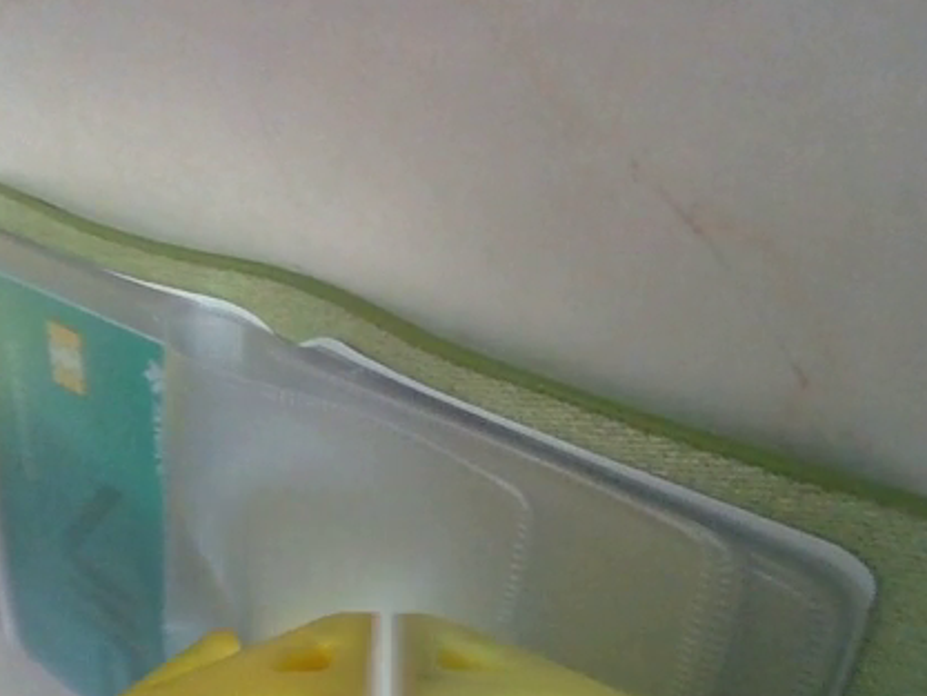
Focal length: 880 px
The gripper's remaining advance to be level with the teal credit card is 59 mm.
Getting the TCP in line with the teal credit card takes 54 mm left and 1 mm up.
